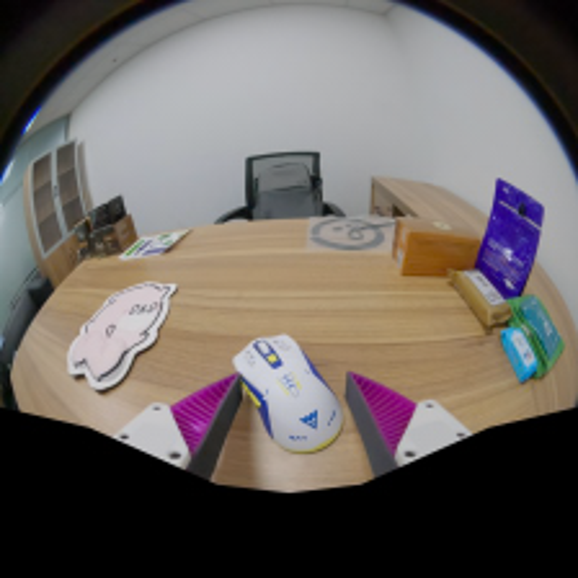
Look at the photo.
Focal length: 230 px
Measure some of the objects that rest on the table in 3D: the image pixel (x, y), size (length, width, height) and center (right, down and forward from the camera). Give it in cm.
- white computer mouse: [295, 403]; [10.7, 5.9, 3.6]; [-0.1, 8.7, 17.3] cm

